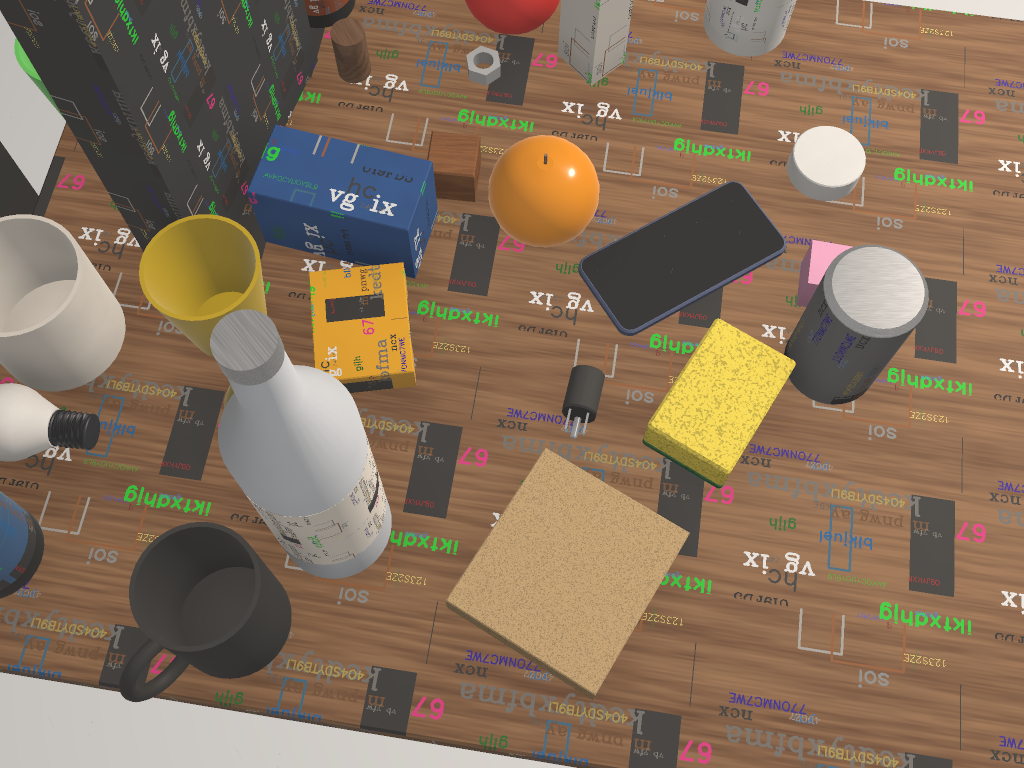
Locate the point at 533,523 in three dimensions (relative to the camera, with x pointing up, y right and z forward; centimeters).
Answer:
(-9.3, 1.4, 76.3)

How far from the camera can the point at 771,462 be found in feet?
2.642

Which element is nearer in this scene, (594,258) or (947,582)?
(947,582)

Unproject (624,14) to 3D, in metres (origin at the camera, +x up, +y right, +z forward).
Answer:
(0.282, 0.086, 0.875)

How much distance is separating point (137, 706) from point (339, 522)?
0.978 m

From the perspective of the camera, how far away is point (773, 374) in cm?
79.2

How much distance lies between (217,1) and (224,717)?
40.61 inches

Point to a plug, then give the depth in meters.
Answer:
(582,397), 0.789 meters

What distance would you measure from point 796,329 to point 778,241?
3.76 inches

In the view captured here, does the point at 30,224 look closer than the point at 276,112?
Yes

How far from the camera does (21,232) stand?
78.7cm

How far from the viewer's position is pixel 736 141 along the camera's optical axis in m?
0.908

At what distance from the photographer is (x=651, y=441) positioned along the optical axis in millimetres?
796

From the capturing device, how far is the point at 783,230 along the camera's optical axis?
877 mm

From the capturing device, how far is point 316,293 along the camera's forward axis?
0.824 m

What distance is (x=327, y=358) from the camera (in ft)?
2.638

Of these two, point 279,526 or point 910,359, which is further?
point 910,359

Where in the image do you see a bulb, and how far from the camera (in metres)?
[40,424], 0.769 metres

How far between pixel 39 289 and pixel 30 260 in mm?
36
